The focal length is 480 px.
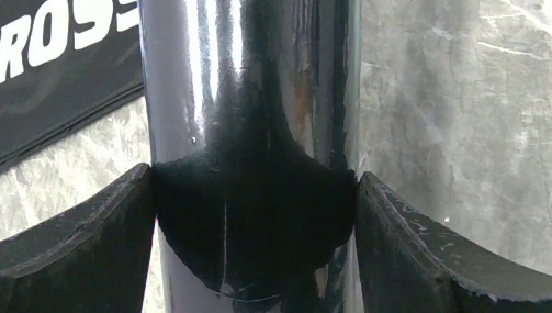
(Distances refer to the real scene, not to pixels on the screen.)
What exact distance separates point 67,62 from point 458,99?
0.906 feet

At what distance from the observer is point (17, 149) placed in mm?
363

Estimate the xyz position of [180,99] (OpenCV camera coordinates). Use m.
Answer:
(-0.024, -0.015, 0.121)

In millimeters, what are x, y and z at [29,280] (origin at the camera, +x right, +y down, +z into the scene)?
(-36, 18, 70)

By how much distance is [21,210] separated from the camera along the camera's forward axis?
0.369 meters

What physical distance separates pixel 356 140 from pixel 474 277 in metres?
0.072

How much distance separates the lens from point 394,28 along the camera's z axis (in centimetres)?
24.8

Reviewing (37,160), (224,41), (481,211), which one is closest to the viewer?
(224,41)

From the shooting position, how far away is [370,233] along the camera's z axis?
0.125 metres

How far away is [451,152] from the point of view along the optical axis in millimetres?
232

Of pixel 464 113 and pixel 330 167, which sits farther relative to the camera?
pixel 464 113

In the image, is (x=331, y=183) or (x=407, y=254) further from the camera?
(x=331, y=183)

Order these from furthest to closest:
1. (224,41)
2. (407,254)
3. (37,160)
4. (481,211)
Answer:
(37,160), (481,211), (224,41), (407,254)

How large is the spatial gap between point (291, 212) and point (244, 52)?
0.044m

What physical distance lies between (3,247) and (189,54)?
0.059 m

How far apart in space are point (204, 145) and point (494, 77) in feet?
0.543

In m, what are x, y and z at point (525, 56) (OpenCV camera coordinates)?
(0.118, -0.047, 0.220)

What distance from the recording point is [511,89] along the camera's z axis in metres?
0.222

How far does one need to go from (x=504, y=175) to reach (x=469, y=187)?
0.017 meters

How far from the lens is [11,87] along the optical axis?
37.6cm

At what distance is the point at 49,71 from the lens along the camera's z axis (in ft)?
1.170

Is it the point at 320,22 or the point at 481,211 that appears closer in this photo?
the point at 320,22

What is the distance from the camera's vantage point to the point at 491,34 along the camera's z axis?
227 millimetres
